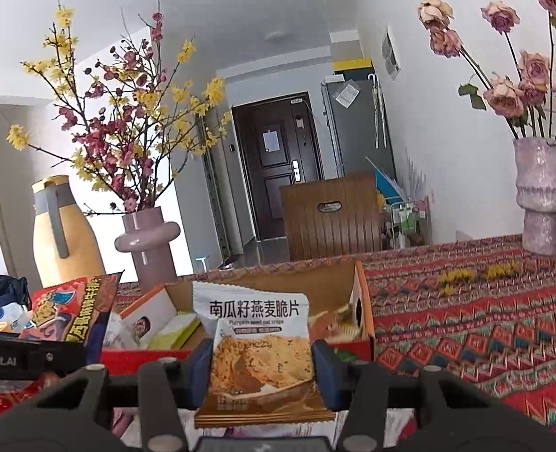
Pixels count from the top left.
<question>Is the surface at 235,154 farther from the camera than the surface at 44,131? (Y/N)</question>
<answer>Y</answer>
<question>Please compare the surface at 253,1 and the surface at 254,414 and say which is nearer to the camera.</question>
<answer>the surface at 254,414</answer>
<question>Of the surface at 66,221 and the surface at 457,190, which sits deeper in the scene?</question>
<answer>the surface at 457,190</answer>
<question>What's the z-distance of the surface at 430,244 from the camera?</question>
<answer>2.02 m</answer>
